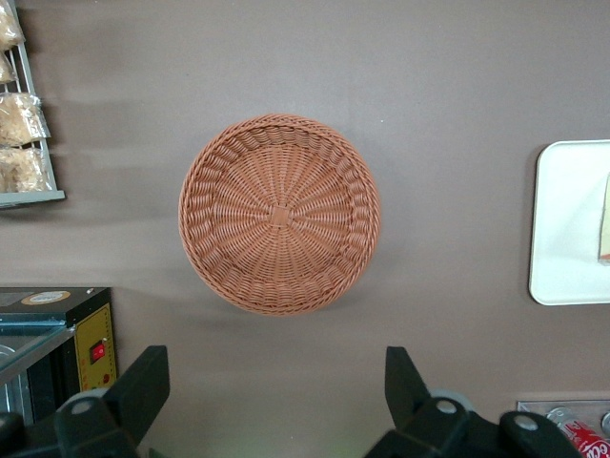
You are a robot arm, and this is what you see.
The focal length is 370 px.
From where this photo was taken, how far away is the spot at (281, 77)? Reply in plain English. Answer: The distance from the camera to the spot at (281, 77) is 55.4 centimeters.
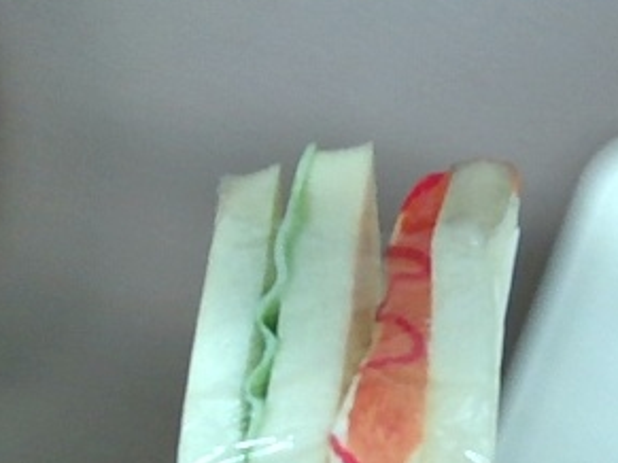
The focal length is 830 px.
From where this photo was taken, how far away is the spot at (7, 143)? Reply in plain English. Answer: The distance from the camera to the spot at (7, 143) is 37.8 centimeters.
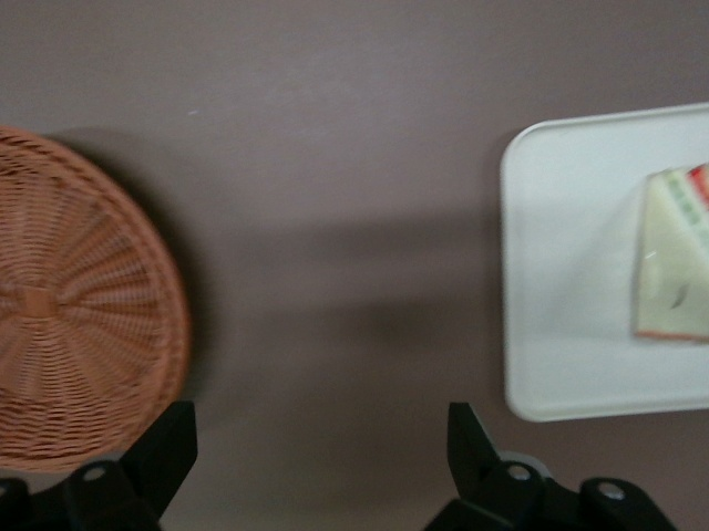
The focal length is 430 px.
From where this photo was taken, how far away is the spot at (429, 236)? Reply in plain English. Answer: The distance from the camera to the spot at (429, 236) is 36.3 centimeters.
